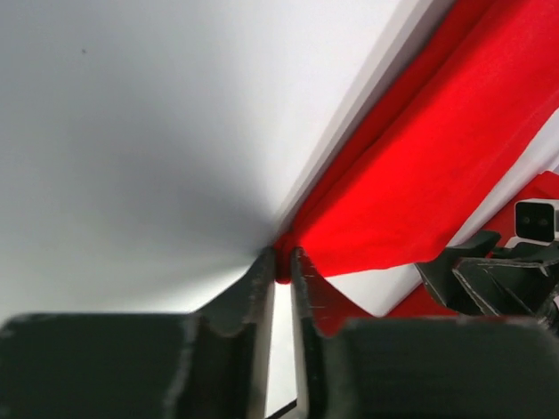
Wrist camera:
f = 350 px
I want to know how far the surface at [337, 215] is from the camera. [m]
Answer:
0.151 m
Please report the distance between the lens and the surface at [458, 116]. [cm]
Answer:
15.4 cm
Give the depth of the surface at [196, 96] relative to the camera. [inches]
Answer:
3.3 in
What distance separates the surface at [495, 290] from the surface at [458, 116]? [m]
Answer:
0.228 m
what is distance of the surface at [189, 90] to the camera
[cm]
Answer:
8.2 cm
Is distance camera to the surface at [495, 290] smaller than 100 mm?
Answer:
no
